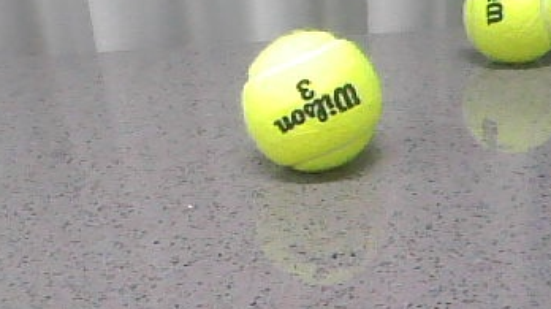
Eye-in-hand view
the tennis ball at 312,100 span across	6.6 cm
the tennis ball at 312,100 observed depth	34.5 cm
